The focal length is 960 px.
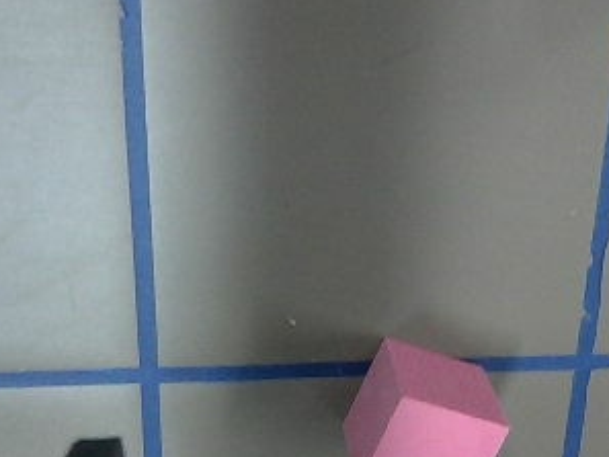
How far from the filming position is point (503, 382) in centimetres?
52.8

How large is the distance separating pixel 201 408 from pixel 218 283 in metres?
0.07

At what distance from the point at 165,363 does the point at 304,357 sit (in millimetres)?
74

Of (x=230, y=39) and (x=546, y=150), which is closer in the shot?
(x=230, y=39)

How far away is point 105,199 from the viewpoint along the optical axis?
47.7 centimetres

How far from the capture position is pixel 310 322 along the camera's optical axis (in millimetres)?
509

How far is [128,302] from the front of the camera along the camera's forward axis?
0.50 m

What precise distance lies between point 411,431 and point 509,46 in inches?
7.59

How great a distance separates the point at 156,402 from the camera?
1.712 ft

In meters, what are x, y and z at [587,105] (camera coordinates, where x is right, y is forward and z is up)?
(0.141, 0.472, 0.061)

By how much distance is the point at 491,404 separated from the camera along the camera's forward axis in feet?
1.59

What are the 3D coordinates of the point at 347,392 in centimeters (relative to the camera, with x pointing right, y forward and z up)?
(2.4, 52.7, -9.0)

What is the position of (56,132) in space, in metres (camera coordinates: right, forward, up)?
(-0.118, 0.462, 0.046)

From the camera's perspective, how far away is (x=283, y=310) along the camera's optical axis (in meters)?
0.51

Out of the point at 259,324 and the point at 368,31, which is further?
the point at 259,324

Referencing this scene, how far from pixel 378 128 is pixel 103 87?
0.435ft

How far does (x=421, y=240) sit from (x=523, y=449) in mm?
147

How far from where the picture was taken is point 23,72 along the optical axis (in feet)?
1.48

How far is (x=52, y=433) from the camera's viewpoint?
20.68 inches

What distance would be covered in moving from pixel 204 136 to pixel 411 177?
4.13 inches
